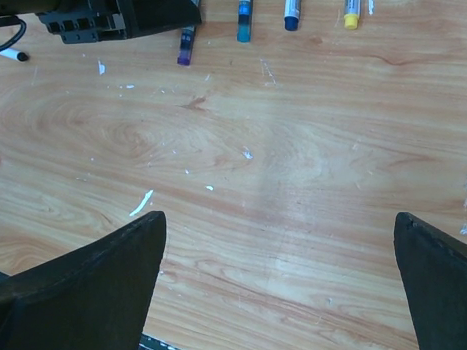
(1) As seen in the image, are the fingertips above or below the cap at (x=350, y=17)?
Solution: Below
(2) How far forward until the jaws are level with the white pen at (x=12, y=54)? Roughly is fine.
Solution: 27cm
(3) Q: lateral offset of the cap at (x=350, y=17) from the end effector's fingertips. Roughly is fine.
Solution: Right: 5cm
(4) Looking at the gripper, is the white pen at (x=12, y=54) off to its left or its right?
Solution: Left
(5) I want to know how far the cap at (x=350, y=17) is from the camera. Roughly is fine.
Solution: 27cm
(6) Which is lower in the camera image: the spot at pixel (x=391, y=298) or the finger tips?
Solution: The spot at pixel (x=391, y=298)
